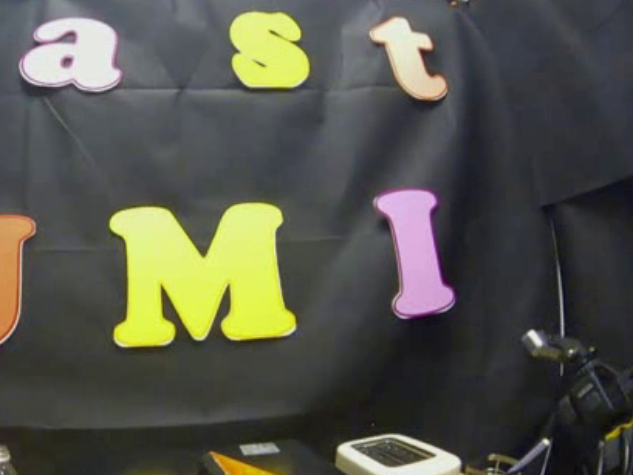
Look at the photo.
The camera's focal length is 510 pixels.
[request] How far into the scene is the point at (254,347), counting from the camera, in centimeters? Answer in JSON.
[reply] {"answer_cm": 82.3}
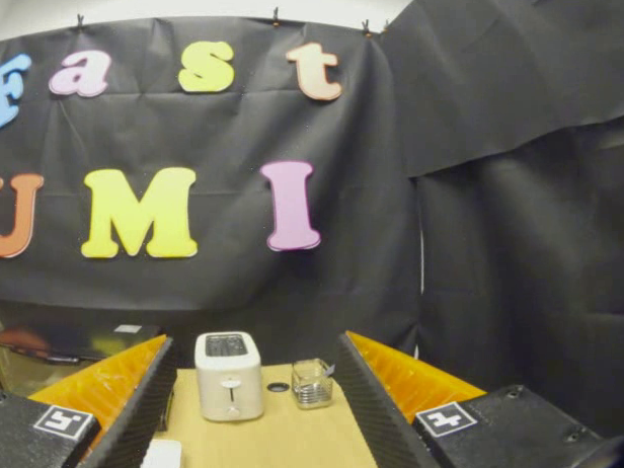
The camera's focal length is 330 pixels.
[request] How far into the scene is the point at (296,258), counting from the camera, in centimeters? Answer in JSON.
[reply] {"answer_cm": 99.4}
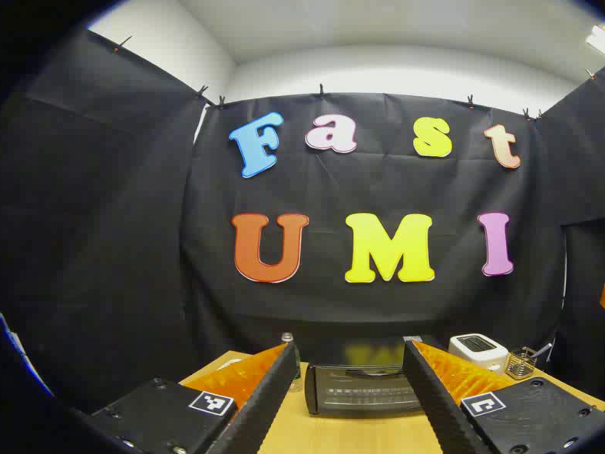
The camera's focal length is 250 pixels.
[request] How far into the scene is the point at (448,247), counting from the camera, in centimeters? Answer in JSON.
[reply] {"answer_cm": 75.8}
